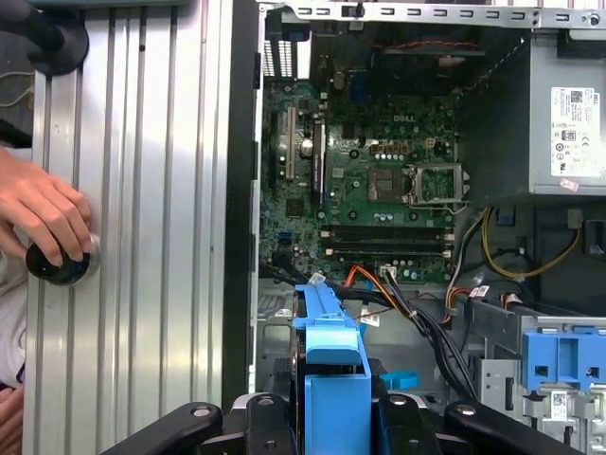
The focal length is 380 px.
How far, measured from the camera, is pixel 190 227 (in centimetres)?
47.9

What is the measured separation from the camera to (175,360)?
0.475m

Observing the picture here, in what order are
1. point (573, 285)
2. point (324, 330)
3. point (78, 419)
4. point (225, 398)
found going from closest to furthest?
point (324, 330) < point (225, 398) < point (573, 285) < point (78, 419)

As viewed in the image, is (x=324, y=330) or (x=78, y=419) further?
(x=78, y=419)

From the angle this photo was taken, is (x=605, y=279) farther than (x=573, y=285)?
No

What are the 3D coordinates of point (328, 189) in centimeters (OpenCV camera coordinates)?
(3.3, -5.2, 46.1)

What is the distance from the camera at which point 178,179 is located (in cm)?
48.1

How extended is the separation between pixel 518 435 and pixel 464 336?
319 millimetres

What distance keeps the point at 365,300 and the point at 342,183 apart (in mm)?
145

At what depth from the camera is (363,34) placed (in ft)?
1.079

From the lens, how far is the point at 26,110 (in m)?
1.351

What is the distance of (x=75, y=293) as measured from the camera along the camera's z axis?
47.8 cm

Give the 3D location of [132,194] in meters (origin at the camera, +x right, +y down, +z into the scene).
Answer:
(-0.217, -0.047, 0.481)

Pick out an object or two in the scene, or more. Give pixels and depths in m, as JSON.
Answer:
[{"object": "black knob", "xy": [63, 274], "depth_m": 0.436}]

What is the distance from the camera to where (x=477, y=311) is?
1.263 ft

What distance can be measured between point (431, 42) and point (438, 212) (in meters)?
0.206

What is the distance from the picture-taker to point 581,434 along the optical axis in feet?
1.032

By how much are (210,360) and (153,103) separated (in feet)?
1.109
